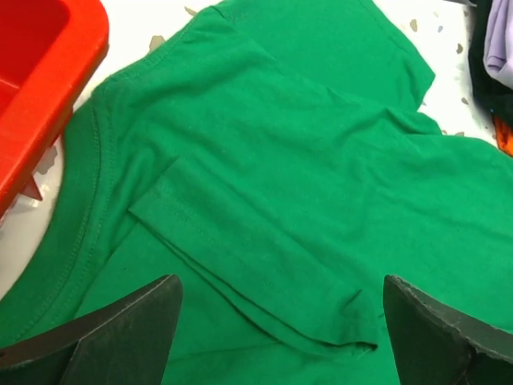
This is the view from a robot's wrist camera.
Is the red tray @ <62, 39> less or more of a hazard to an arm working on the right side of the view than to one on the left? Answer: less
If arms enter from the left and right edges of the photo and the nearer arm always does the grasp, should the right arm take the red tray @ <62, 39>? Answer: no
